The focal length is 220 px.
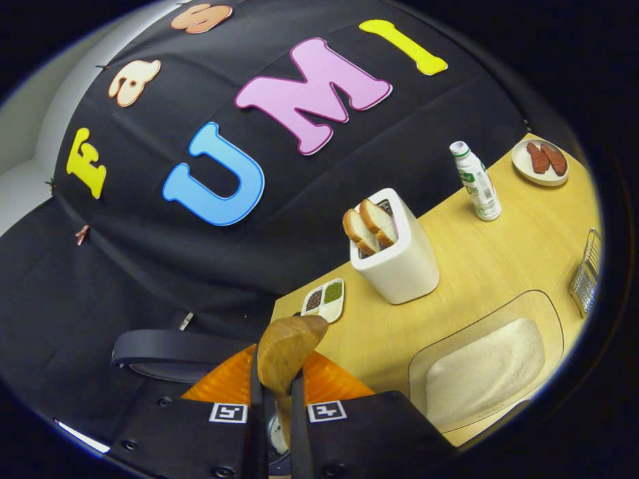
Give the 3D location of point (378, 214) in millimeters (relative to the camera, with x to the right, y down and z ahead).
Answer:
(115, -53, 412)

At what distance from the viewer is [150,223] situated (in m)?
0.66

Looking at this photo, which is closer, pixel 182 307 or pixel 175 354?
pixel 175 354

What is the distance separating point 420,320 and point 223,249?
675mm

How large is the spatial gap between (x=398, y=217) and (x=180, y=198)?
26.99 inches

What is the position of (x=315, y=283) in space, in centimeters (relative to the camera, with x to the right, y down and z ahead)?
(-1.1, 17.1, 74.9)

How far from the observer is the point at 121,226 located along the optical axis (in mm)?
624

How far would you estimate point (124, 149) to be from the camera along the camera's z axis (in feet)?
1.64

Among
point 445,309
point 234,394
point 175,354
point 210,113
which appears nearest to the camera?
point 234,394

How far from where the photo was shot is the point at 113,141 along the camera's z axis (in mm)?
471

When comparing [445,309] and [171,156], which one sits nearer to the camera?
[445,309]

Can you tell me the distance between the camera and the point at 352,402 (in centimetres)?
6.3

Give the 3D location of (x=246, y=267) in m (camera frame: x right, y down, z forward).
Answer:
(-0.263, 0.116, 0.757)

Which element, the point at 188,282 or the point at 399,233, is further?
the point at 188,282

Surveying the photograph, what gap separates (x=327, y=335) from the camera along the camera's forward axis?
0.52 meters

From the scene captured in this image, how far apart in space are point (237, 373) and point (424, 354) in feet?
1.21

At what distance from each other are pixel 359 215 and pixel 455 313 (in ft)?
0.99

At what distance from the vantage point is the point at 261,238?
2.448 feet

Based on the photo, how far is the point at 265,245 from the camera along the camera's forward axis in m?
0.76

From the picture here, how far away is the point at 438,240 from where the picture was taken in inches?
20.45

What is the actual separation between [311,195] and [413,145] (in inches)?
15.18

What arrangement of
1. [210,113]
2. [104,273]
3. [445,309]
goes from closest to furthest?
[445,309], [210,113], [104,273]

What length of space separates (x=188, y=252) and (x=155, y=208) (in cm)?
23.7
